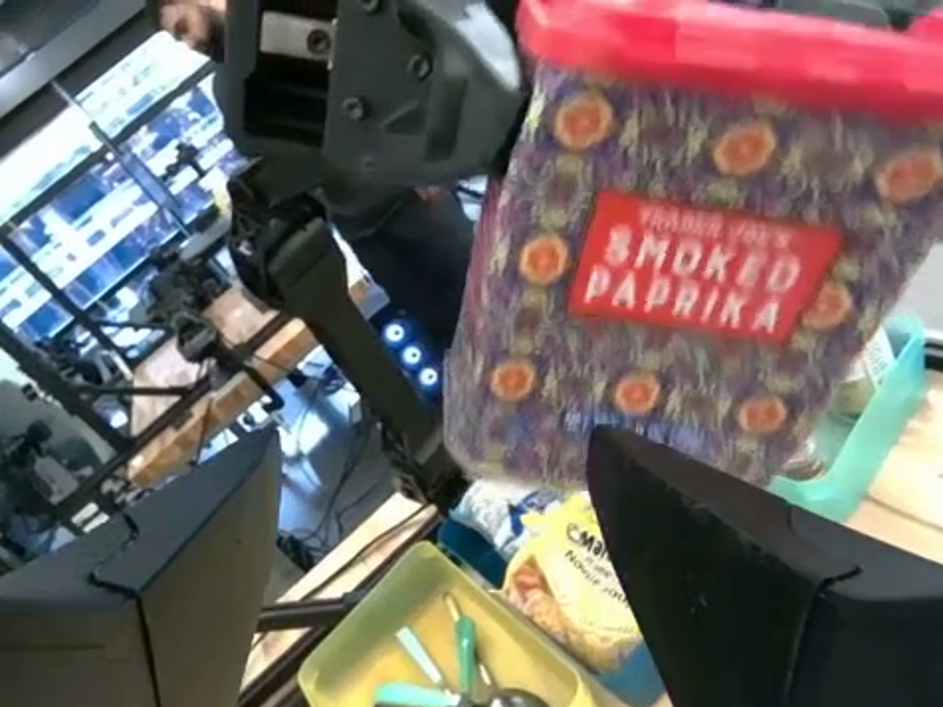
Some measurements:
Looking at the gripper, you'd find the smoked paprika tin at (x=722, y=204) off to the right in this shot.
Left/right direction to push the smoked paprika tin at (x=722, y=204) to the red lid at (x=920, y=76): right.
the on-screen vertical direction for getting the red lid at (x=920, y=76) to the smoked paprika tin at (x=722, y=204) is down
